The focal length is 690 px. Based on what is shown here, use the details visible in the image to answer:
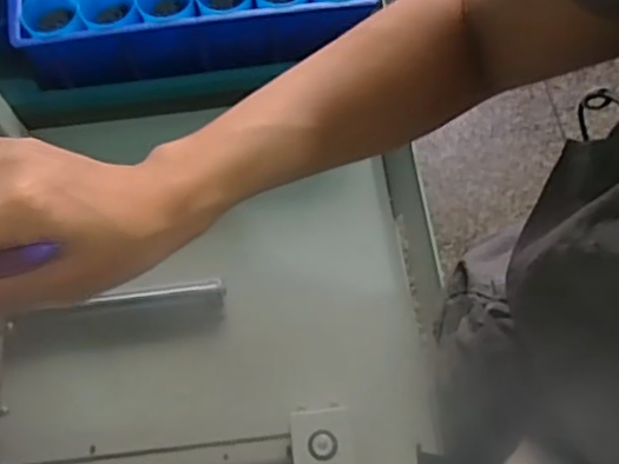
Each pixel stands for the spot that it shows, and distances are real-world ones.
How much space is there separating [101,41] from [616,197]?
633 mm

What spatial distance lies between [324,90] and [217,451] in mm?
484

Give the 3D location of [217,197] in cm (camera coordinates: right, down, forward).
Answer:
(-4.7, -1.8, 34.6)

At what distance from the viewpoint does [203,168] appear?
0.342 metres

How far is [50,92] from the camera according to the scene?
79.5 centimetres

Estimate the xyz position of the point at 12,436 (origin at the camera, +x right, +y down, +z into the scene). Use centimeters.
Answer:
(-30.5, 20.8, 70.7)

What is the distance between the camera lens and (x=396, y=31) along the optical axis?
0.365 meters

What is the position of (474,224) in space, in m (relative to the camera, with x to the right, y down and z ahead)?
(0.334, -0.017, 1.431)

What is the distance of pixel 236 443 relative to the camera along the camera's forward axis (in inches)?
28.57

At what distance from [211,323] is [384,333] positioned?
0.632 ft

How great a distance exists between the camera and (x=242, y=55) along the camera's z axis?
789 millimetres

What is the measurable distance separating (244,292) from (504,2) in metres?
0.512

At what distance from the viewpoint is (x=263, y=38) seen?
76.7 cm

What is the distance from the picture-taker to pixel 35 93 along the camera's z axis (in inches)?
31.25

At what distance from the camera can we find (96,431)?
2.381 ft

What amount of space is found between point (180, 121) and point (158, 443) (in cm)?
39.1

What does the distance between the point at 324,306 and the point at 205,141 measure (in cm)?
46.2

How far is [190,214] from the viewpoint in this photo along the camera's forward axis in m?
0.337
